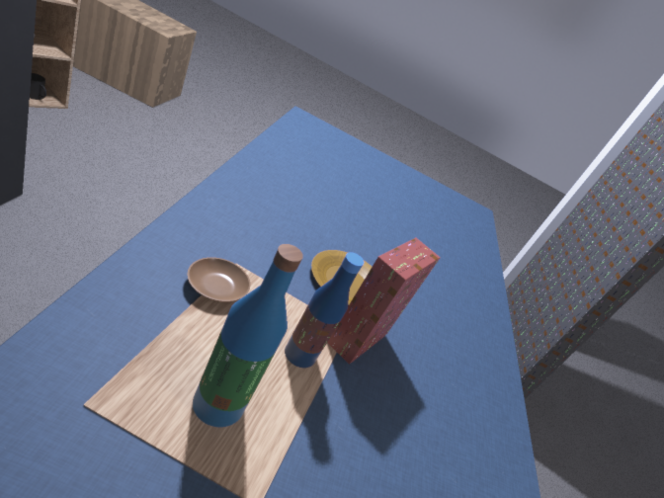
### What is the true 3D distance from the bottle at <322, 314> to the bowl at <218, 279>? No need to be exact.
Roughly 25 centimetres.

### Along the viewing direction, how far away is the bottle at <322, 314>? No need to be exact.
Approximately 74 centimetres.

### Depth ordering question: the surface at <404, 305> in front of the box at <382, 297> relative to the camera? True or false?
False.

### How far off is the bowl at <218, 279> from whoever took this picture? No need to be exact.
90 centimetres, roughly.

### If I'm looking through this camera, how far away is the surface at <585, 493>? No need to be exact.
Maybe 173 centimetres.

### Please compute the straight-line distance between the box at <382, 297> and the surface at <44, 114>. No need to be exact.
Around 210 centimetres, point to point.

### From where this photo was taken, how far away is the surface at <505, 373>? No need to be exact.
About 104 centimetres from the camera.

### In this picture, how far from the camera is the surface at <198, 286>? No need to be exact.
About 86 centimetres.

